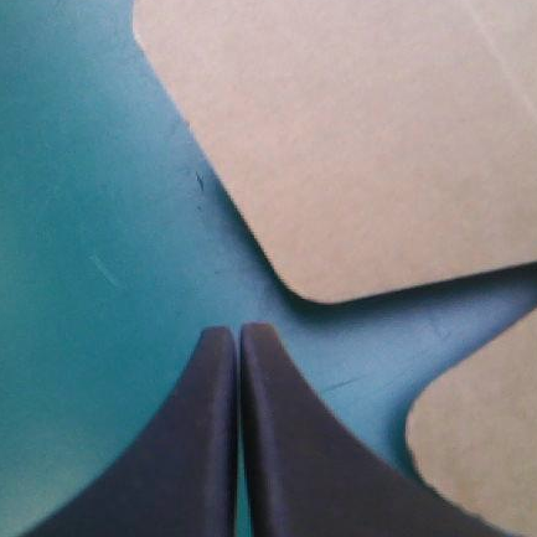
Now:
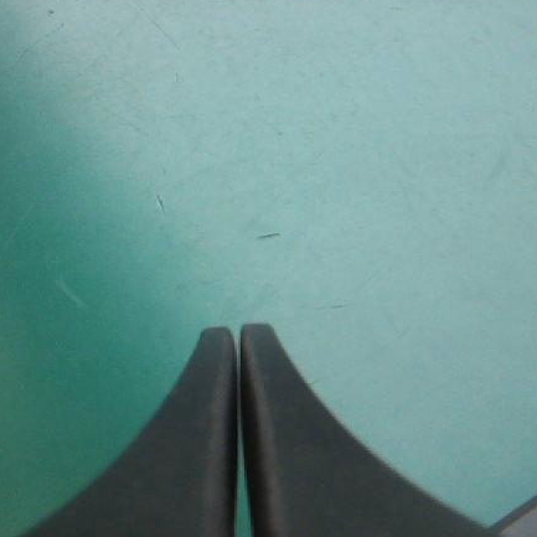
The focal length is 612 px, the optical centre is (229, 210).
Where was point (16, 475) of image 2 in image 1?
[50, 450]
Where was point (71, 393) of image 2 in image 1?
[104, 373]
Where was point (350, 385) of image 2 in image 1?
[384, 384]
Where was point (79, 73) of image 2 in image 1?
[117, 31]
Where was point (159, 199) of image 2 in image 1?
[198, 176]
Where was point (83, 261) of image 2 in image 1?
[118, 237]
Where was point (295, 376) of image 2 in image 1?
on the gripper
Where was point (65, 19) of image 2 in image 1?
out of view
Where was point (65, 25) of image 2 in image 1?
out of view
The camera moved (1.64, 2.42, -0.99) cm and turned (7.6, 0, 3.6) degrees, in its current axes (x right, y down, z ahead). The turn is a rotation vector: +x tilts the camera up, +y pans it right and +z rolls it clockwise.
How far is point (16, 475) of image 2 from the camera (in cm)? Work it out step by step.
In image 1: (50, 450)
Lens distortion: small
Corrected for the turn = (50, 450) rotated by (-7.6, 0, -3.6) degrees = (57, 561)
Shift in y = 561 - 475 = 86 px
Pixels from centre = 561 - 210 = 351 px
Depth = (focal length * move down - pixels from centre * move ahead) / shift = (612 * 2.42 - 351 * (-0.99)) / 86 = (1481.04 - (-347.49)) / 86 = 1828.53 / 86 = 21.3 cm
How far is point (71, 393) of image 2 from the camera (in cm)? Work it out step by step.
In image 1: (104, 373)
Lens distortion: small
Corrected for the turn = (104, 373) rotated by (-7.6, 0, -3.6) degrees = (112, 472)
Shift in y = 472 - 393 = 79 px
Pixels from centre = 472 - 210 = 262 px
Depth = (focal length * move down - pixels from centre * move ahead) / shift = (612 * 2.42 - 262 * (-0.99)) / 79 = (1481.04 - (-259.38)) / 79 = 1740.42 / 79 = 22.0 cm
